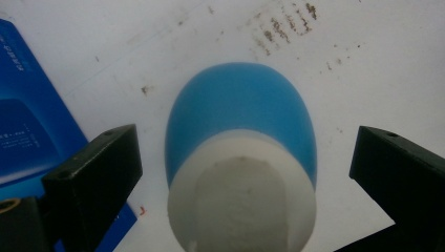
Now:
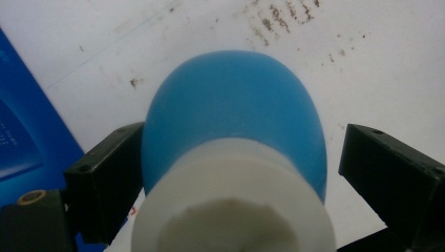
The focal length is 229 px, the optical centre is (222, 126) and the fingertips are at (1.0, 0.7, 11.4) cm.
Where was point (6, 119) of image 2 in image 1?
[30, 123]
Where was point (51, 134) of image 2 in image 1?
[68, 138]
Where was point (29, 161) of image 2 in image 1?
[50, 162]
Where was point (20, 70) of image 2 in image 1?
[41, 79]
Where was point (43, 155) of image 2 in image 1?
[61, 157]
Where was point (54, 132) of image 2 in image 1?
[70, 136]
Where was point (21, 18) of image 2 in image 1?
[43, 32]
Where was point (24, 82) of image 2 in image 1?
[45, 90]
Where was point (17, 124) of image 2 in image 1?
[39, 128]
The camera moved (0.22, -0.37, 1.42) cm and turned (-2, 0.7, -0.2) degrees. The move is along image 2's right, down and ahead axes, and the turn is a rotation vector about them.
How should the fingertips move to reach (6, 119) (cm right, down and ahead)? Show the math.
Same point in image 1: (30, 123)
Lens distortion: small
Corrected for the turn = (30, 123) rotated by (2, -0.7, 0.2) degrees = (25, 114)
Shift in x = 25 - 6 = 19 px
Pixels from centre = 25 - 222 = -197 px
Depth = (focal length × move right - pixels from centre × move ahead) / shift = (229 × 0.22 - (-197) × 1.42) / 19 = (50.38 - (-279.74)) / 19 = 330.12 / 19 = 17.4 cm
Right of the camera ≈ -16.6 cm
Down from the camera ≈ -0.5 cm
Offset = (right, down, depth) - fingertips = (-16.6, -0.5, 17.4) - (1.0, 0.7, 11.4) = (-17.6, -1.2, 6.0) cm
Would closing now pinch that exact spot? no
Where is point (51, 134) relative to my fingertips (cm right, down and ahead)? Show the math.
Same point in image 1: (68, 138)
Lens distortion: small
Corrected for the turn = (68, 138) rotated by (2, -0.7, 0.2) degrees = (64, 130)
Shift in x = 64 - 51 = 13 px
Pixels from centre = 64 - 222 = -158 px
Depth = (focal length × move right - pixels from centre × move ahead) / shift = (229 × 0.22 - (-158) × 1.42) / 13 = (50.38 - (-224.36)) / 13 = 274.74 / 13 = 21.1 cm
Right of the camera ≈ -15.9 cm
Down from the camera ≈ 0.8 cm
Offset = (right, down, depth) - fingertips = (-15.9, 0.8, 21.1) - (1.0, 0.7, 11.4) = (-16.9, 0.1, 9.7) cm
Would closing now pinch that exact spot? no
